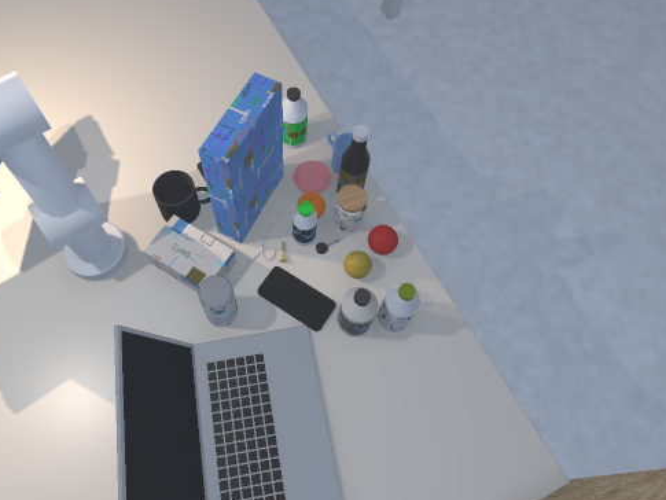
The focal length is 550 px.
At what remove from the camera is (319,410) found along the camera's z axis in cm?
105.9

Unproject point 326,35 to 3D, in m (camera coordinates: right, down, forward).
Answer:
(-0.037, -1.080, 2.693)

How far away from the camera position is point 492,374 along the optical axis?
112.7 centimetres

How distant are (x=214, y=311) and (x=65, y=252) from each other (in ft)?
1.22

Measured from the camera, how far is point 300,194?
1.26 meters

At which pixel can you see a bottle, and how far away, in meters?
[357,311], 1.035 meters

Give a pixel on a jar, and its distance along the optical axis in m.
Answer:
(349,208), 1.137 m

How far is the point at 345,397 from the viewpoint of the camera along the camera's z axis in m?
1.08

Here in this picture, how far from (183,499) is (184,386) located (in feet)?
0.61

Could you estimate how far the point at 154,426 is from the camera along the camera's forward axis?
2.988ft

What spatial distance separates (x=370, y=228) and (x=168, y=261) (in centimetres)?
44.5

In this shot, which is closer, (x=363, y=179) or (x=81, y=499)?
(x=81, y=499)

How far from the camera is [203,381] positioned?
3.485 feet

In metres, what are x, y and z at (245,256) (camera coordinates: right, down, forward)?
(-0.193, 0.013, 1.189)

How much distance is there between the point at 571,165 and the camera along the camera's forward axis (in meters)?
2.46

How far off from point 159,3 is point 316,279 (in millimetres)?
946

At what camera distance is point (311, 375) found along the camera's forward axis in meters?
1.08

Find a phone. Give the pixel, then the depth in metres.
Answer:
(297, 298), 1.150 metres

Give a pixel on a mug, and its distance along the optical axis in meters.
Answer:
[176, 192], 1.234 meters
